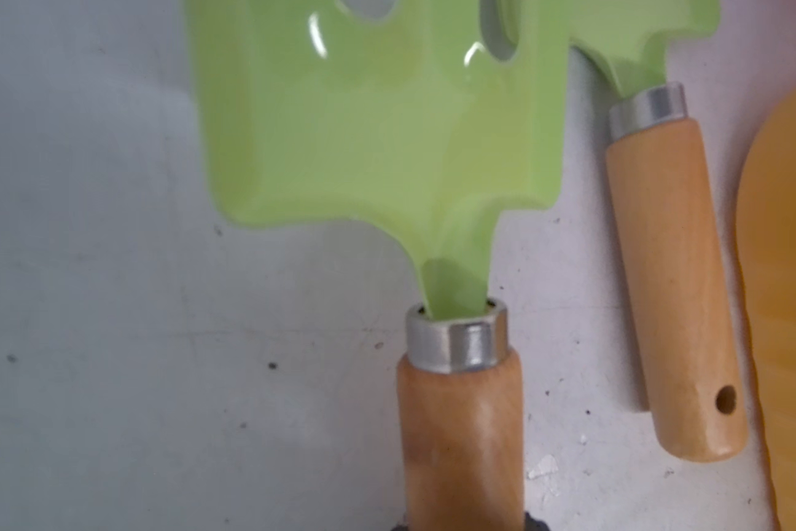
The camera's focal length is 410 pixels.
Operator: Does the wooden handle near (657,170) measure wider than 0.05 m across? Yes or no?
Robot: No.
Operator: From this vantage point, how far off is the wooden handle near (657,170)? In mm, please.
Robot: It's 97 mm away.
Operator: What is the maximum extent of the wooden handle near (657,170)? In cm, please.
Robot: I'd put the wooden handle near (657,170) at 7.9 cm.
